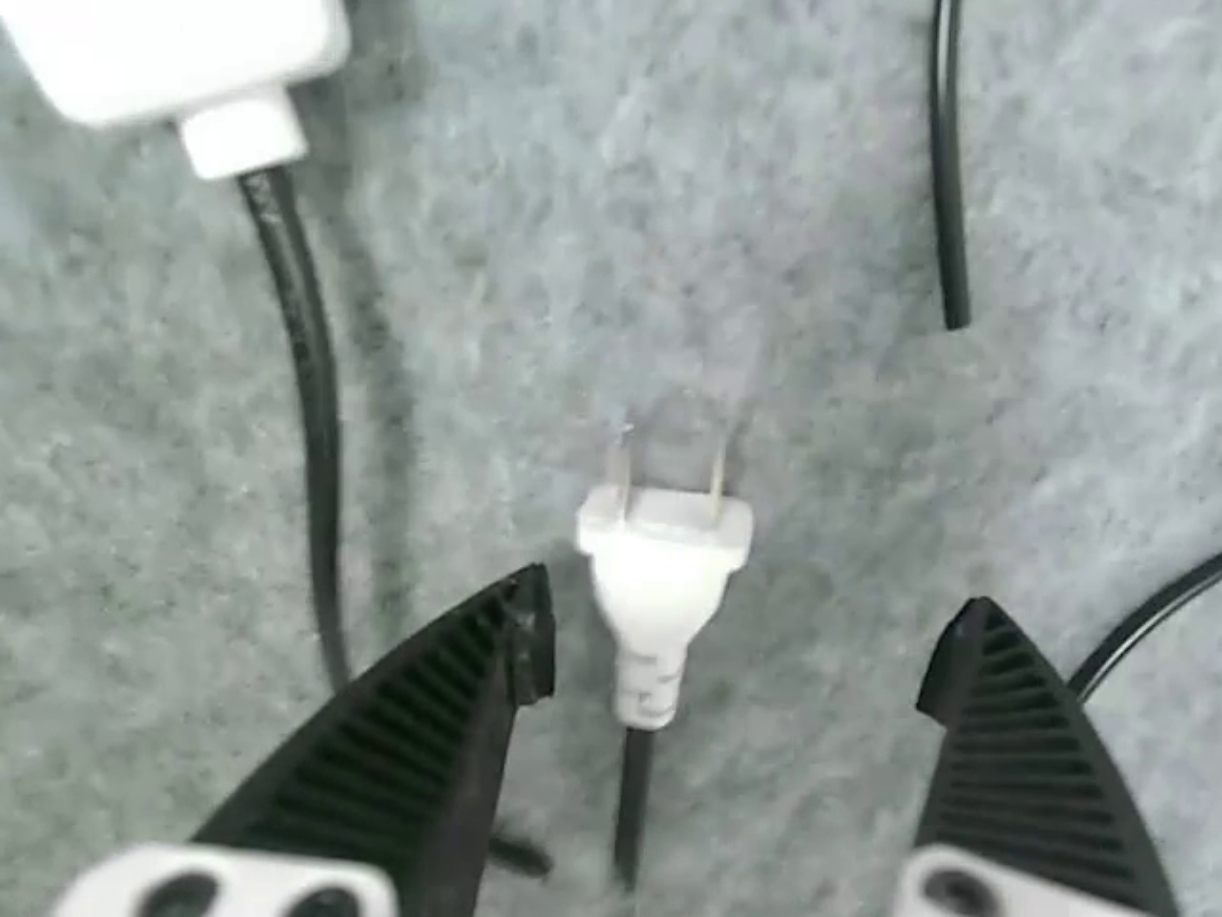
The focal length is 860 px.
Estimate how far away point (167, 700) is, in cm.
12.9
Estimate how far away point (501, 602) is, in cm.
11.4
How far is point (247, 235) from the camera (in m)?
0.106
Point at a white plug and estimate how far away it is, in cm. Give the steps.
Location: (663, 549)
Edge pixels: (576, 544), (717, 608)
Size in the image = sqrt((717 - 576)**2 + (608 - 544)**2) = 155 px
Actual size ~ 2.3 cm
Distance = focal length * actual size / size in the image = 860 * 2.3 / 155 = 12.8 cm
